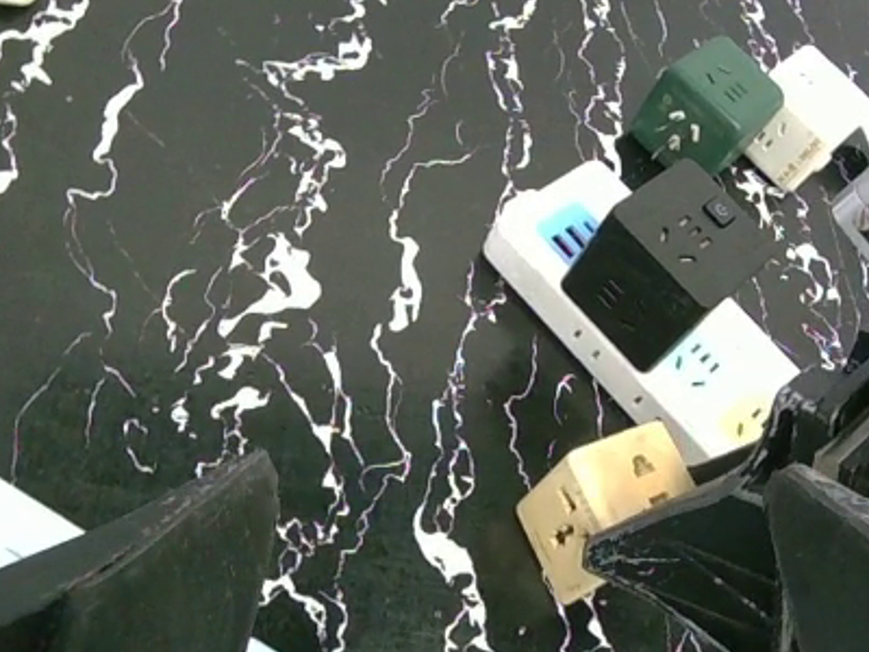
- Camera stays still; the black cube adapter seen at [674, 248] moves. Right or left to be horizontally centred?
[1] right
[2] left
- 2
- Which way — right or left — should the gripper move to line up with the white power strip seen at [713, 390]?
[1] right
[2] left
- 1
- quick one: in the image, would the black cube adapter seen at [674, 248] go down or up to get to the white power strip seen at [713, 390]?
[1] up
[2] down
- 2
